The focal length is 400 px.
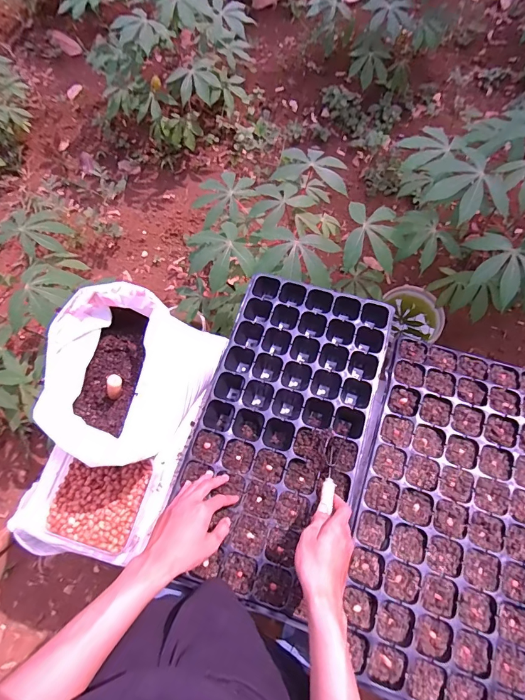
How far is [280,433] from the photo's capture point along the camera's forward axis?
0.685 m

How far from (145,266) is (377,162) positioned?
101.3 centimetres

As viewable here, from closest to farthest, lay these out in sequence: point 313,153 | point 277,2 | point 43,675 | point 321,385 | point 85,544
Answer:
point 43,675 < point 85,544 < point 321,385 < point 313,153 < point 277,2

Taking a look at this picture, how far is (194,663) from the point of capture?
1.312 feet

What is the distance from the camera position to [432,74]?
179.0cm

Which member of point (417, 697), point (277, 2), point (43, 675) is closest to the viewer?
point (43, 675)

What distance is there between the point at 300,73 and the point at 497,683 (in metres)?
2.161

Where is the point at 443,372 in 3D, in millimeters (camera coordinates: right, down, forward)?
(313, 38, 687)

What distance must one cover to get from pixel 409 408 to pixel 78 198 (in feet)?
5.512

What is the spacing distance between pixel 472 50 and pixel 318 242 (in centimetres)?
172.6

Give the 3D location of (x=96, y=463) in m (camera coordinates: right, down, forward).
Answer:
(-0.213, 0.145, 0.511)

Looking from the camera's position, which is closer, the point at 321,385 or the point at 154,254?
the point at 321,385

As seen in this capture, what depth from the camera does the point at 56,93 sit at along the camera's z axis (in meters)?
2.005

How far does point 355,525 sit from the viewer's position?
59.8 cm

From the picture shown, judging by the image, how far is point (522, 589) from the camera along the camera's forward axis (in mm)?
561

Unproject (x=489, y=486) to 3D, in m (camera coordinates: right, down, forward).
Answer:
(0.347, 0.209, 0.608)

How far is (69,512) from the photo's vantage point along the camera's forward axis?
2.036 feet

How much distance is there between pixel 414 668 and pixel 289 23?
256.7 cm

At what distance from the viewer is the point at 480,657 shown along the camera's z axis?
533 millimetres

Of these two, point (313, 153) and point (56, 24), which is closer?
point (313, 153)

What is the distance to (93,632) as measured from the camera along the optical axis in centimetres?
40.8

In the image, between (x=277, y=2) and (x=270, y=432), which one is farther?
(x=277, y=2)

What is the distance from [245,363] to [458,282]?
0.778 metres
